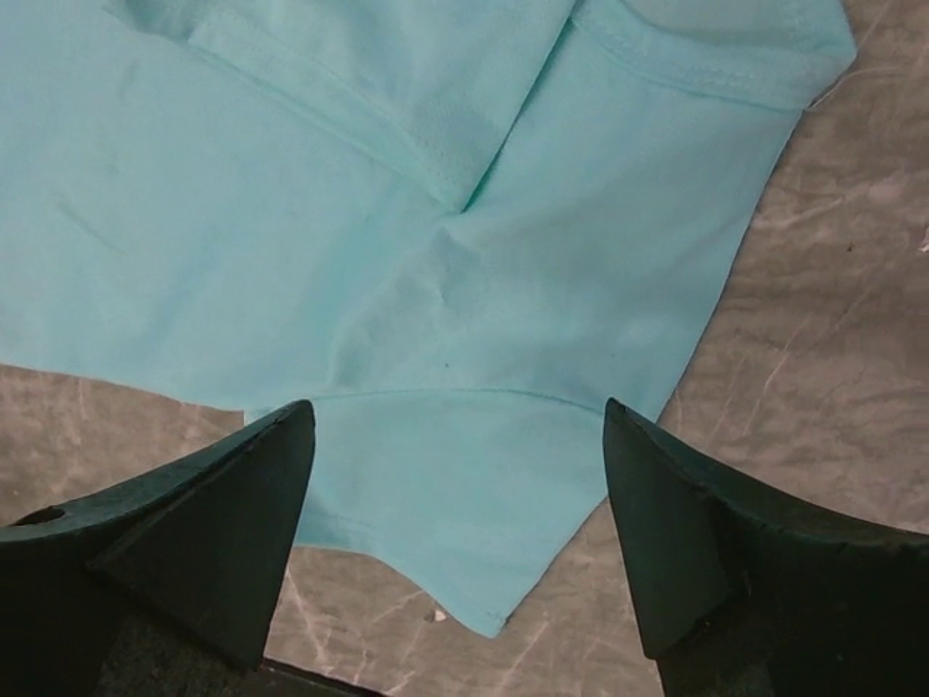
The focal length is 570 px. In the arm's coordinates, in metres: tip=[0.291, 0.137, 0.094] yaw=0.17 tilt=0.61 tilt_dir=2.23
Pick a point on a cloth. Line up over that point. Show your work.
Cloth: pixel (450, 221)
Going straight down, the gripper lands at: (529, 325)
Error right in the image ≈ -0.031 m
Error up in the image ≈ 0.039 m
Image right, in the arm's axes = (cos(yaw), sin(yaw)) = (cos(0.17), sin(0.17)) = (0.986, 0.169)
Image up, in the arm's axes = (-sin(yaw), cos(yaw)) = (-0.169, 0.986)
Move = error right · image right + error up · image up = -0.031 · (0.986, 0.169) + 0.039 · (-0.169, 0.986) = (-0.037, 0.033) m
Target = tip + move = (0.291, 0.137) + (-0.037, 0.033) = (0.254, 0.170) m
Distance to move = √((-0.037)² + 0.033²) = 0.050 m
Lined up before the move (within 0.02 m)? 0.050 ≥ 0.02, so no
